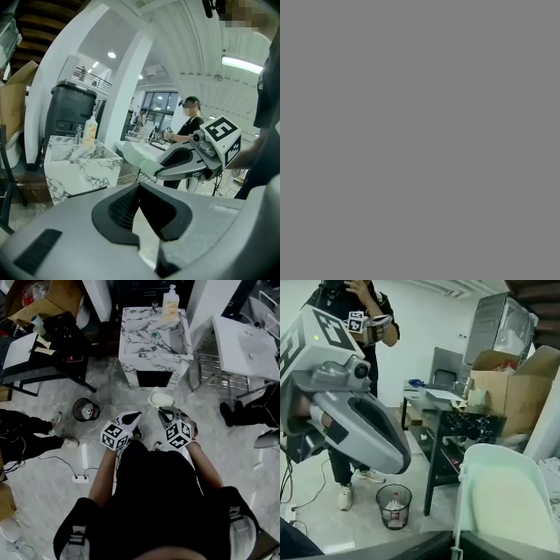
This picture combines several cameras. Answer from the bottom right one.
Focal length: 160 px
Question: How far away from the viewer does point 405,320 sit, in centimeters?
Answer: 294.6 centimeters.

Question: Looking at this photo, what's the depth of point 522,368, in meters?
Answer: 0.830 meters.

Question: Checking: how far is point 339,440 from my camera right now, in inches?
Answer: 5.7 inches.

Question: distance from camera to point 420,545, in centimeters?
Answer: 7.0 centimeters.

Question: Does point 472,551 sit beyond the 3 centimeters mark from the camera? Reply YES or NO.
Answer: YES.

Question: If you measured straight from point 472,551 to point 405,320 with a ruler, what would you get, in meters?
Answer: 3.510 meters.

